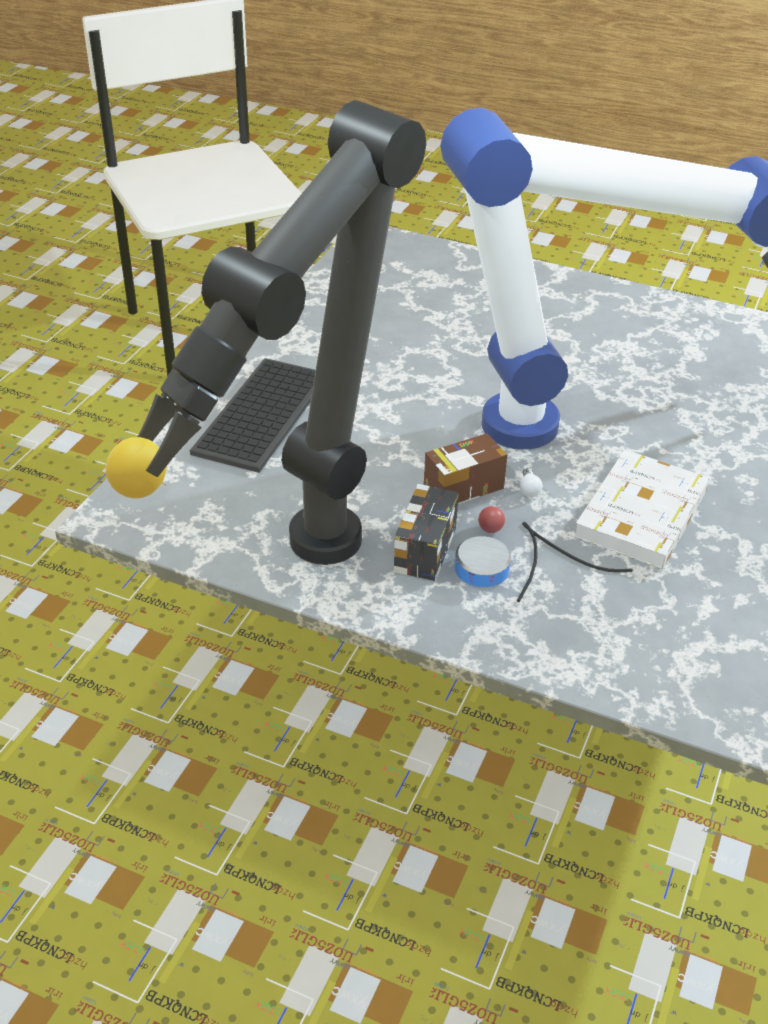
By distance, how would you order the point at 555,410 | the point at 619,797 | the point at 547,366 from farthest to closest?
the point at 619,797
the point at 555,410
the point at 547,366

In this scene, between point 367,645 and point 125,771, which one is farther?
point 125,771

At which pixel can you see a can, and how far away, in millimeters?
(482, 561), 1808 millimeters

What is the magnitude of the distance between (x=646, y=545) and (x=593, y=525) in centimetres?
8.8

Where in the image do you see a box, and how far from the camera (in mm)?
(425, 532), 1792 mm

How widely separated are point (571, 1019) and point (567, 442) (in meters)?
0.958

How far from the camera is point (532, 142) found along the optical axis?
174.7 cm

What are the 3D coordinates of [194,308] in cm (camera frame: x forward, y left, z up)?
(356.6, 56.4, 60.6)

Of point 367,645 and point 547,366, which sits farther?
point 547,366

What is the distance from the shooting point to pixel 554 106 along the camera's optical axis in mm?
4324

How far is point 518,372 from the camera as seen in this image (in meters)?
1.964

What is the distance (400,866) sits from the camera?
2.160 meters

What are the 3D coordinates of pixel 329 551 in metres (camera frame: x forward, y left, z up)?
(1.824, 0.083, -0.060)

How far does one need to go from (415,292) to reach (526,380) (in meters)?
0.559

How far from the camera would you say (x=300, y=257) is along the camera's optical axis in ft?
4.774

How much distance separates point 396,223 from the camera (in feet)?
13.082

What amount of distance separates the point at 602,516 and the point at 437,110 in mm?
3000

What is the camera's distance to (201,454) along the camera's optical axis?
2.031 m

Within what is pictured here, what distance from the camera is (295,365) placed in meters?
2.228
